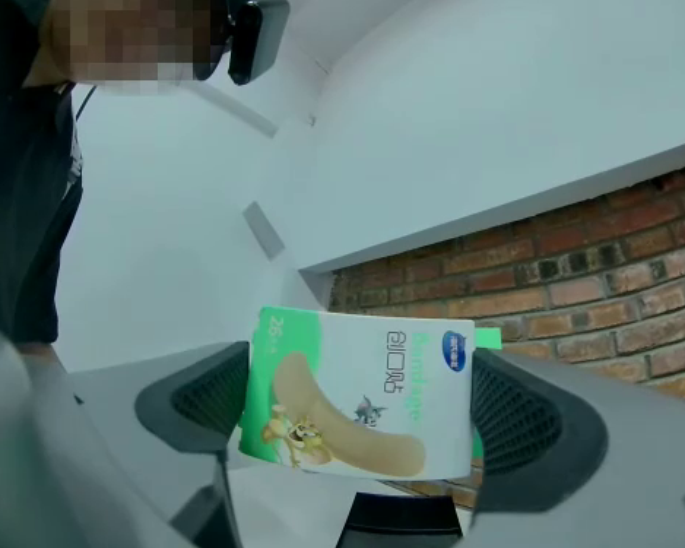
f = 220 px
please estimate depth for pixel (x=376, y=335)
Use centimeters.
8.6 cm

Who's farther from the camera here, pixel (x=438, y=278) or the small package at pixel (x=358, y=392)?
Pixel (x=438, y=278)

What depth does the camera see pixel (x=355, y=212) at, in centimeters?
67.8 cm

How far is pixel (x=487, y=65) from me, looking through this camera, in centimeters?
40.0 cm

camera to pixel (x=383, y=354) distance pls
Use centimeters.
8.4 cm

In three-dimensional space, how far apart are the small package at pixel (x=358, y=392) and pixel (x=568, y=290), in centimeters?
52.8 cm

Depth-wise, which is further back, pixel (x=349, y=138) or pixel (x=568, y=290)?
Pixel (x=349, y=138)

